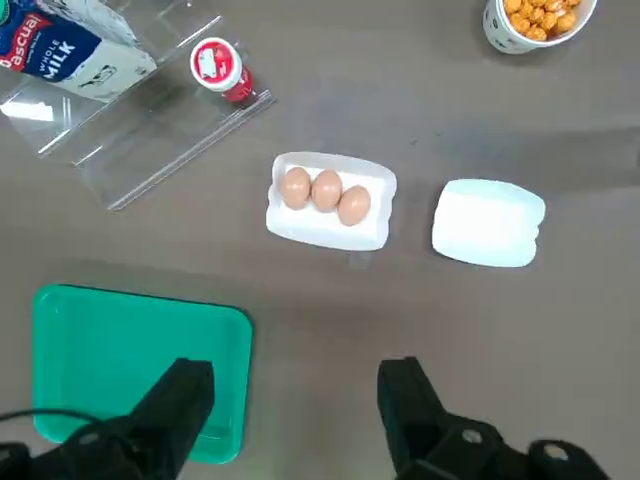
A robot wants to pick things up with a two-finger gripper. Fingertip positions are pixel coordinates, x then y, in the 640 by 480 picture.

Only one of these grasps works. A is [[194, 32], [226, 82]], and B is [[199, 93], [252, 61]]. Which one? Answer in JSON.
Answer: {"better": "B", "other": "finger_hits_object"}

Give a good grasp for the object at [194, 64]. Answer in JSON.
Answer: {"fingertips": [[200, 94], [242, 45]]}

